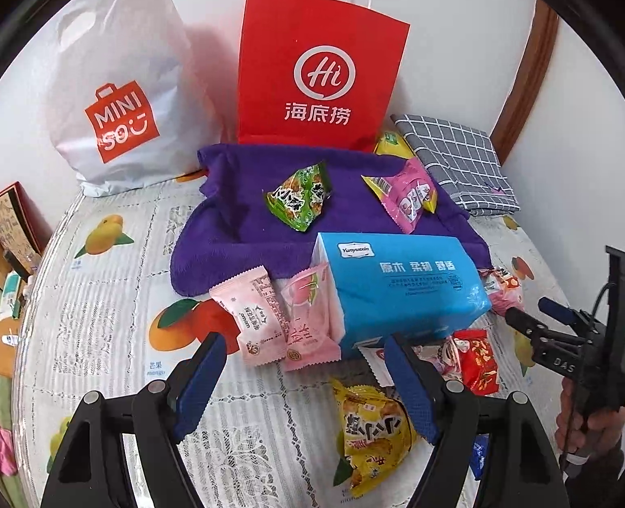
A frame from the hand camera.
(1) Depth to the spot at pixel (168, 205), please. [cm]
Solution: 27
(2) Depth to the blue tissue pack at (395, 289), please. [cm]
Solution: 17
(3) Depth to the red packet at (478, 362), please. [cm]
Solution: 17
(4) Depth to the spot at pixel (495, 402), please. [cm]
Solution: 6
